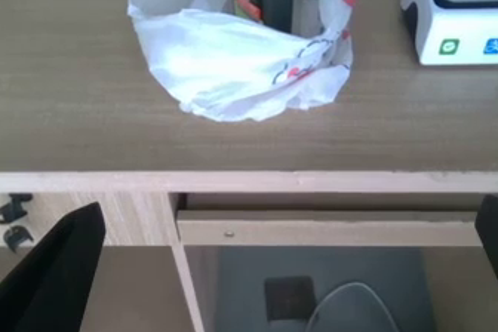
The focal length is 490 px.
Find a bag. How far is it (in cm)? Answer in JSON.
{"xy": [240, 71], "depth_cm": 41.5}
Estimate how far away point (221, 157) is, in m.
0.430
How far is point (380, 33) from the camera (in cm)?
53.0
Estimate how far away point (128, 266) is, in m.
1.056
